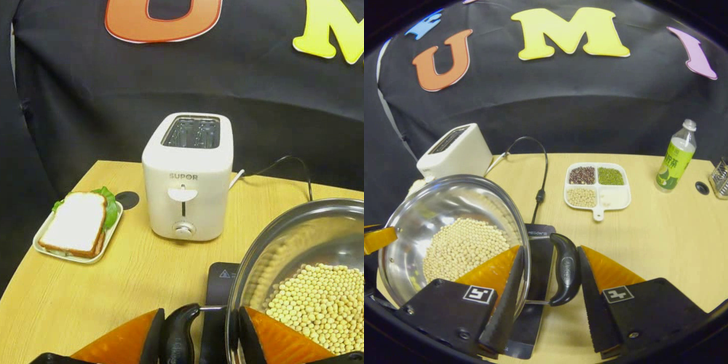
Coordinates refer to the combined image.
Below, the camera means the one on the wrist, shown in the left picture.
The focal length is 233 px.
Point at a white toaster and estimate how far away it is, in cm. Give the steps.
Position in the image: (188, 175)
Opposite edges: (143, 174), (231, 179)
Size in the image = √((231 − 143)² + (179 − 174)²) = 88 px
True size ≈ 11.0 cm
Distance from the camera = focal length × true size / size in the image = 233 × 11.0 / 88 = 29.1 cm
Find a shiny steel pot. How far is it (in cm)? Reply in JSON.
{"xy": [349, 290], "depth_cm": 20.5}
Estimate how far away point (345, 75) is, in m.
0.425
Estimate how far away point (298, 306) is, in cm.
19.4
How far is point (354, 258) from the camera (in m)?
0.228
